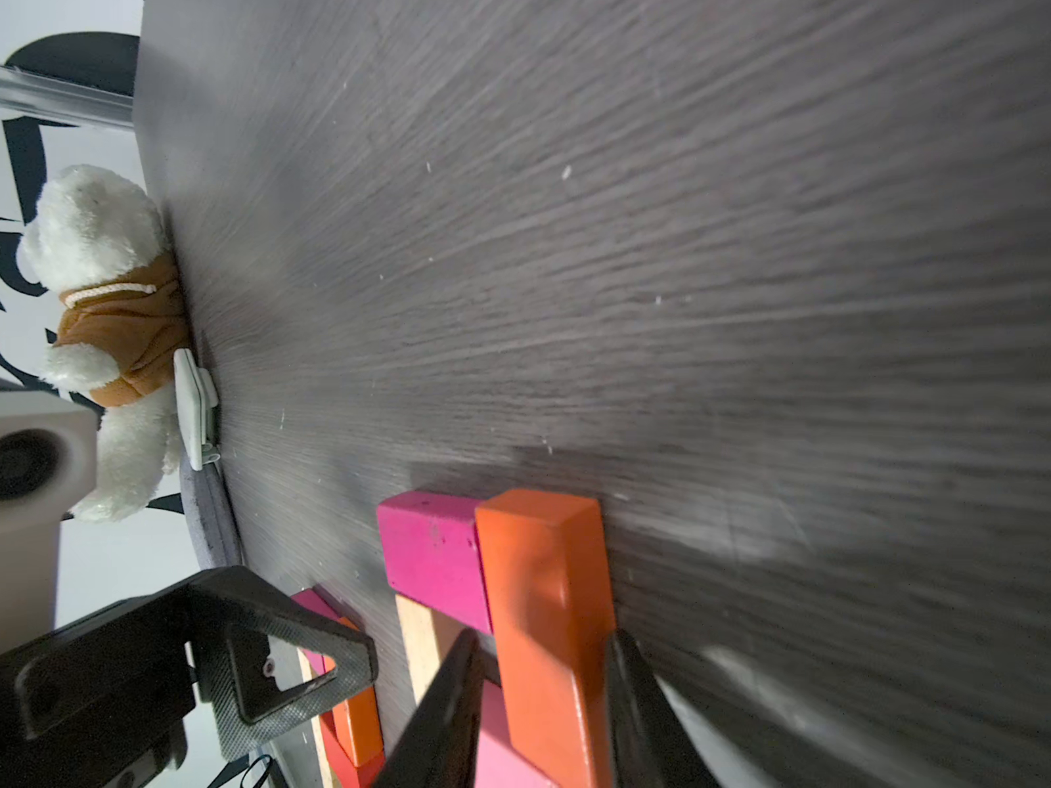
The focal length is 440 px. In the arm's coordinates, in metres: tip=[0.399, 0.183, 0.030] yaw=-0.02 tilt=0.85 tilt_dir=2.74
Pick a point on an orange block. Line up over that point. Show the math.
Orange block: pixel (543, 614)
Where the gripper would land: (554, 648)
Error right in the picture ≈ -0.002 m
Error up in the picture ≈ 0.007 m
Picture right, in the arm's axes = (cos(yaw), sin(yaw)) = (cos(-0.02), sin(-0.02)) = (1.000, -0.020)
Picture up, in the arm's axes = (-sin(yaw), cos(yaw)) = (0.020, 1.000)
Move = error right × picture right + error up × picture up = -0.002 × (1.000, -0.020) + 0.007 × (0.020, 1.000) = (-0.002, 0.007) m
Goal = tip + move = (0.399, 0.183) + (-0.002, 0.007) = (0.397, 0.190) m
Length of the move = √((-0.002)² + 0.007²) = 0.007 m
Lined up to begin with (within 0.02 m)? 0.007 < 0.02, so yes
